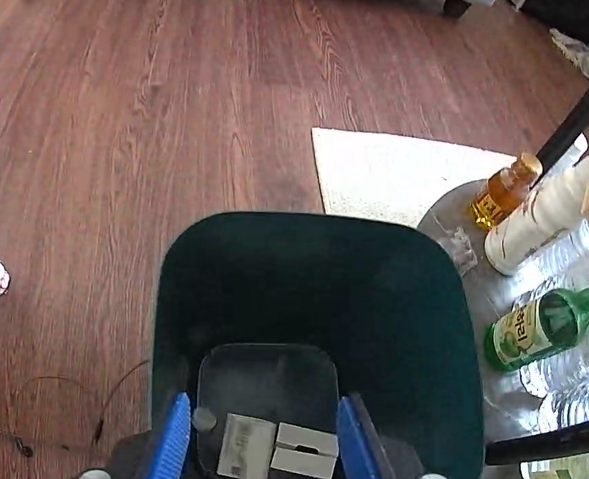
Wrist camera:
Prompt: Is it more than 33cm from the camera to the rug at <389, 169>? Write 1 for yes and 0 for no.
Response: 1

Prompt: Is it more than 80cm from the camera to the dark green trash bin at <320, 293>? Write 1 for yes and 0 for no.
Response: 0

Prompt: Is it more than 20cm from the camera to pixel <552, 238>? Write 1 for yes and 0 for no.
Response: 1

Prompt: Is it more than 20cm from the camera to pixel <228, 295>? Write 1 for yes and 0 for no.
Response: 1

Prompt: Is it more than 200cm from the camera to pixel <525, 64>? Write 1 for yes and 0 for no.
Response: 0

